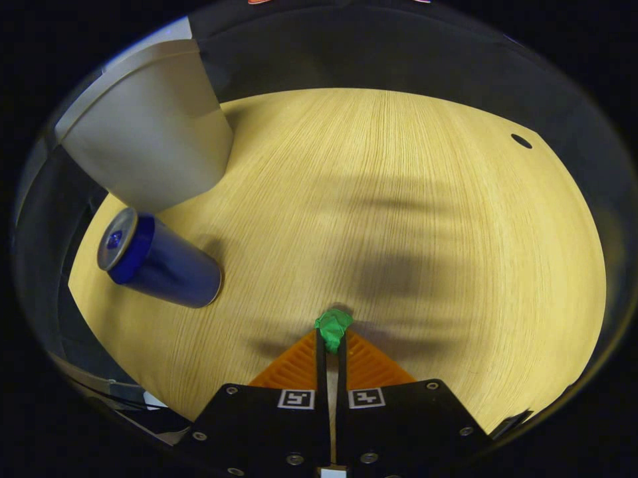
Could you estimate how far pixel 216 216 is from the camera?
9.03 inches

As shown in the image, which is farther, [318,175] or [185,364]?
[318,175]

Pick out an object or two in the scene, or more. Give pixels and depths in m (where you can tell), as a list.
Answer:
- pale wooden worktop (428, 219): 0.188 m
- crumpled green ball (333, 326): 0.115 m
- blue can (162, 269)

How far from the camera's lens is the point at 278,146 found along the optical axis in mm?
278

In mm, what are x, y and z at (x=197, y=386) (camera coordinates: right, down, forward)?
(-121, 163, 139)

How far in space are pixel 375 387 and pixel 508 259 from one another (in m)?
0.19

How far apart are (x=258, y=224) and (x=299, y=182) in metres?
0.07

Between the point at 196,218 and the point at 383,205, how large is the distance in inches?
8.43

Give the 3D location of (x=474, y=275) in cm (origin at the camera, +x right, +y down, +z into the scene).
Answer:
(13.8, 3.6, 15.4)

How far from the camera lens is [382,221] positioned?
19.5cm

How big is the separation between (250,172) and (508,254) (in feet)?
1.04

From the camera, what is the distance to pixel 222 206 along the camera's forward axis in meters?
0.24

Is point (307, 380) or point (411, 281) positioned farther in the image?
point (411, 281)

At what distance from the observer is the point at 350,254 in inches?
7.26

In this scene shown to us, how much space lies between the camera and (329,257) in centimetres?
18.6

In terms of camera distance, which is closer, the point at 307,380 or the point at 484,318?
the point at 307,380

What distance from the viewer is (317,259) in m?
0.19

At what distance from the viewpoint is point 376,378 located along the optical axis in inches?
2.80
